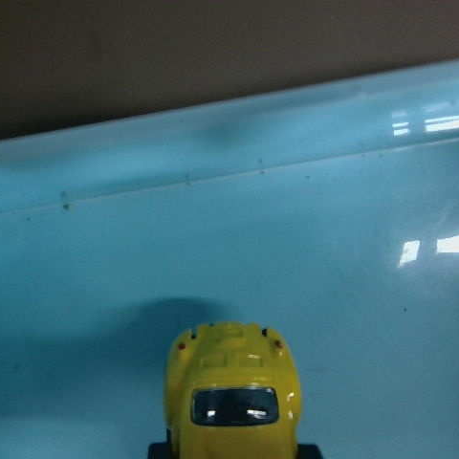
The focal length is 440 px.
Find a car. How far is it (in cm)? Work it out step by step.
Location: (232, 392)
Edges: (164, 390), (300, 390)
Apparent span = 300 - 164 = 136 px
Real span ≈ 4.0 cm
Depth = focal length * real span / apparent span = 440 * 4.0 / 136 = 12.9 cm
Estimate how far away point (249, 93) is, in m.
0.181
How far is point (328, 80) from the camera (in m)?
0.179
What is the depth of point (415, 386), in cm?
18.7
